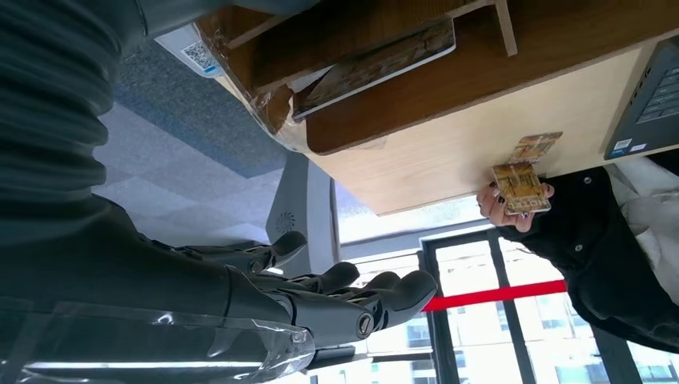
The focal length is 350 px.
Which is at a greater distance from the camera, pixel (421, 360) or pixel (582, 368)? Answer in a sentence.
I think pixel (421, 360).
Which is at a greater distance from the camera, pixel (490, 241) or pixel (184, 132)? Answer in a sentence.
I think pixel (490, 241).
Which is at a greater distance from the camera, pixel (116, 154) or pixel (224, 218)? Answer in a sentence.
I think pixel (224, 218).
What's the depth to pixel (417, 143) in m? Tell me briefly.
Looks like 0.43 meters.
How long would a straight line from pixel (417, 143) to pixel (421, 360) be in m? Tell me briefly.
About 3.27 meters apart.
